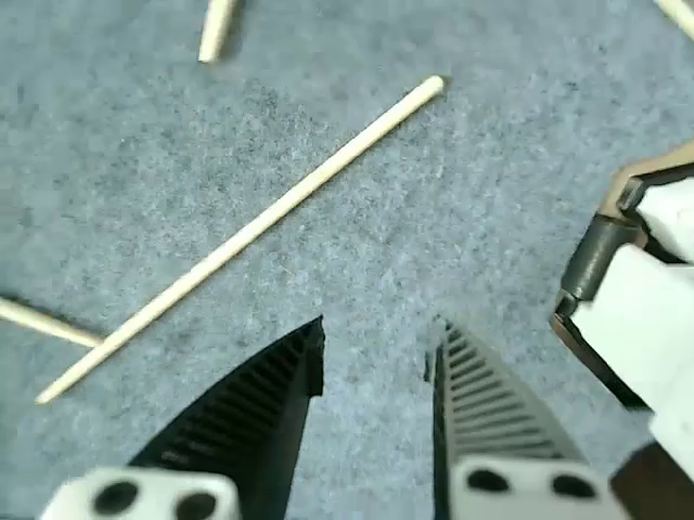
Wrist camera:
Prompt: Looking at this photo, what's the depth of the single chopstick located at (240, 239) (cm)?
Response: Depth: 18.0 cm.

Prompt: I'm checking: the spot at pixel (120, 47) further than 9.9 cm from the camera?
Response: Yes.

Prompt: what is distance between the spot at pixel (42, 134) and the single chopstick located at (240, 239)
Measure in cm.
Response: I get 7.1 cm.

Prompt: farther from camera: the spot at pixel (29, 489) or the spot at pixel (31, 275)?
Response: The spot at pixel (29, 489) lies farther out.

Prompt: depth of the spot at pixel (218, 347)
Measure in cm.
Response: It's roughly 19.8 cm from the lens.

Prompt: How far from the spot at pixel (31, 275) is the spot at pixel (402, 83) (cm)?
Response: Just about 14.8 cm.

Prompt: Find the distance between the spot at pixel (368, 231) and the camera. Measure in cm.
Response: Looks like 18.5 cm.

